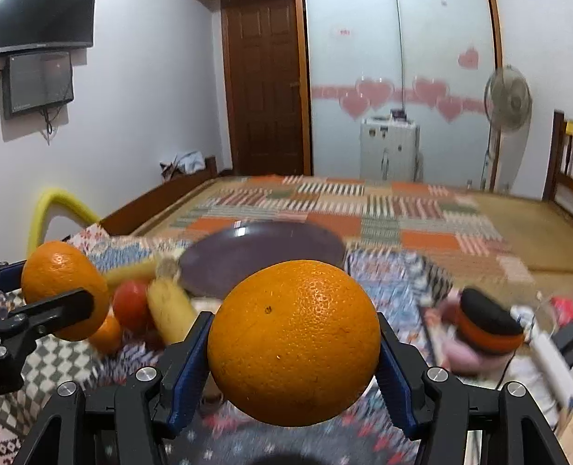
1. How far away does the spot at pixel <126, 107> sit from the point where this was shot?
1.54 meters
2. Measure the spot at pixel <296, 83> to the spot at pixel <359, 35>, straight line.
0.90 meters
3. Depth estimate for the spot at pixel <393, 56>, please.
1.71 meters
